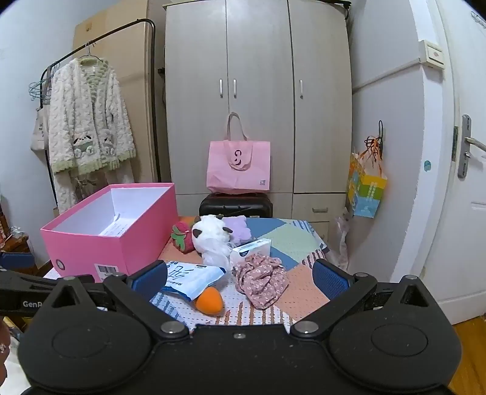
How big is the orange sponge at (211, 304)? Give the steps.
True size ≈ 3.9 cm
Edges: (200, 293), (220, 314)
Size in the image = √((220 − 200)² + (314 − 293)²) = 29 px
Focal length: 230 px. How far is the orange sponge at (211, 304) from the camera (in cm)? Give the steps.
Distance = focal length × true size / size in the image = 230 × 3.9 / 29 = 30.9 cm
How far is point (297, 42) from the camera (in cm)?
96.6
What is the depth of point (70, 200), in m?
0.937
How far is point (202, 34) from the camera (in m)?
0.965
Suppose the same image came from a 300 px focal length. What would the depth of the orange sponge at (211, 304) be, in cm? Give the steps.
Distance = focal length × true size / size in the image = 300 × 3.9 / 29 = 40.3 cm
